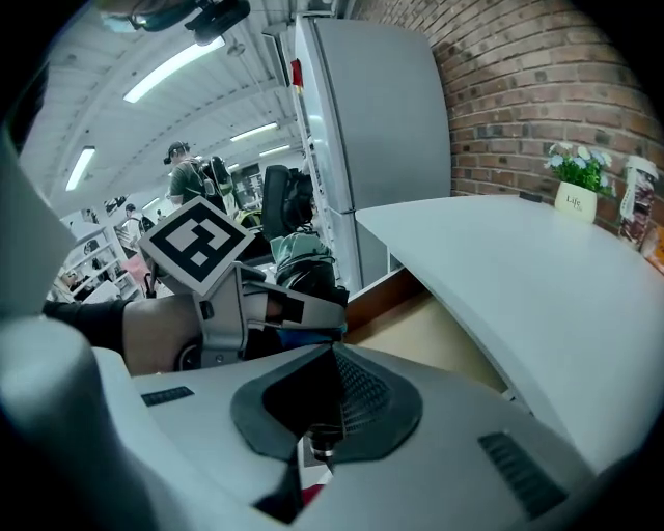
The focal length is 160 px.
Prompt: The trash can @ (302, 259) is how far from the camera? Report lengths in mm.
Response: approximately 172 mm

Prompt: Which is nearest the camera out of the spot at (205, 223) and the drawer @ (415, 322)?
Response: the spot at (205, 223)

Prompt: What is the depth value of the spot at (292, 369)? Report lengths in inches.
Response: approximately 2.8 in

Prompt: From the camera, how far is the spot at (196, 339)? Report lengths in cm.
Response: approximately 8.3 cm

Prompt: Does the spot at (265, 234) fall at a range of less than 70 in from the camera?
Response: yes

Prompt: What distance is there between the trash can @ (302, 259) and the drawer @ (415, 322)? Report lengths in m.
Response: approximately 0.290 m

